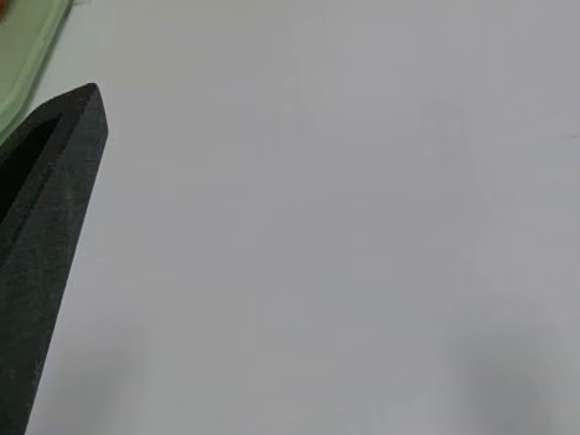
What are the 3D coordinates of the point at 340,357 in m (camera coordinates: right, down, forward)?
(0.013, 0.036, 0.212)

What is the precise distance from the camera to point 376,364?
0.689 feet

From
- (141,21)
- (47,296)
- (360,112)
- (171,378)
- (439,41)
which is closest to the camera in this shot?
(47,296)

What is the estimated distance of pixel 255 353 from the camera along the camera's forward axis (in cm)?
21.5

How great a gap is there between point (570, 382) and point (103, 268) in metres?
0.132

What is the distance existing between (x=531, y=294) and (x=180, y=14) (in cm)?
18.4

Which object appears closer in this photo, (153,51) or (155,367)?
(155,367)

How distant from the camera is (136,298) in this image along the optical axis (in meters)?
0.230

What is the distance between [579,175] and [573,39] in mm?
74

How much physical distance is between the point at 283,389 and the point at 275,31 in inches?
6.08

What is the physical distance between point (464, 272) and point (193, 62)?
135 millimetres

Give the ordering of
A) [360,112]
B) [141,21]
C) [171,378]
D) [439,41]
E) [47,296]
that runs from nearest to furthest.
[47,296], [171,378], [360,112], [439,41], [141,21]

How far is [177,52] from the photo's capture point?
1.001 ft

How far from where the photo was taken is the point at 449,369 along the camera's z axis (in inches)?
8.14

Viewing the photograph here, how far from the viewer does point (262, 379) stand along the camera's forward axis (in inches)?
8.25

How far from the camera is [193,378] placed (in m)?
0.212

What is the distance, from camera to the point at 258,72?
0.294 meters

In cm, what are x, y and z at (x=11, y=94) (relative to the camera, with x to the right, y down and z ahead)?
(-9.7, -4.3, 28.5)

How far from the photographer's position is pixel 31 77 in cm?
29.5

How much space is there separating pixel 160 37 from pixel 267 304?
0.135 metres

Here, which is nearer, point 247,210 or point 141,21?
point 247,210

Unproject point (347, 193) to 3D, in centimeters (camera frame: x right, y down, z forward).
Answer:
(1.8, -0.8, 25.0)

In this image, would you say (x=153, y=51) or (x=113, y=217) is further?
(x=153, y=51)
